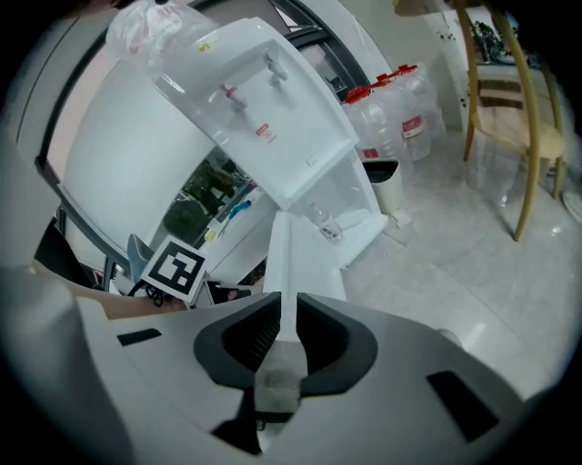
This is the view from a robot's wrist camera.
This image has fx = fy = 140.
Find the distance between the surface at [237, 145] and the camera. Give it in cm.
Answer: About 24.9 centimetres.
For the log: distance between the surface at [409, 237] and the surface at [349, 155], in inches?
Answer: Just about 15.4 inches.
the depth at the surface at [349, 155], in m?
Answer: Estimated at 0.373 metres.
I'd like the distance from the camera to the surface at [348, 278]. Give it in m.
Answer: 0.511 metres from the camera.
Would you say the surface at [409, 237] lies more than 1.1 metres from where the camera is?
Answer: no
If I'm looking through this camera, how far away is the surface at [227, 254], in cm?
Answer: It's 73.5 centimetres away.
